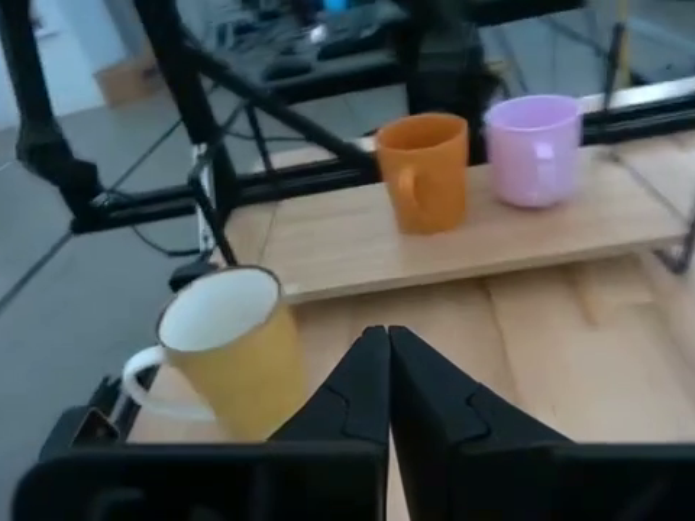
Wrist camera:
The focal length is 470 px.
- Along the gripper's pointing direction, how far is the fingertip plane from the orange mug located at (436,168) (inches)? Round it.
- 13 inches
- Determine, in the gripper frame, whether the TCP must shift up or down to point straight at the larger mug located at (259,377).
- down
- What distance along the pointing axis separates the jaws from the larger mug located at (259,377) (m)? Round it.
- 0.19 meters
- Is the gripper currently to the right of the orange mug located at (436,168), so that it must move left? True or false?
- false
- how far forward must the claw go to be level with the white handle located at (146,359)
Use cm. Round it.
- 19 centimeters
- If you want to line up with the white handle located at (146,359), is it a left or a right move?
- left
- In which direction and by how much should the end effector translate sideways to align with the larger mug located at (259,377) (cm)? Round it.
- left by 7 centimeters
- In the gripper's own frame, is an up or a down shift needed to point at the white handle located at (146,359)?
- down
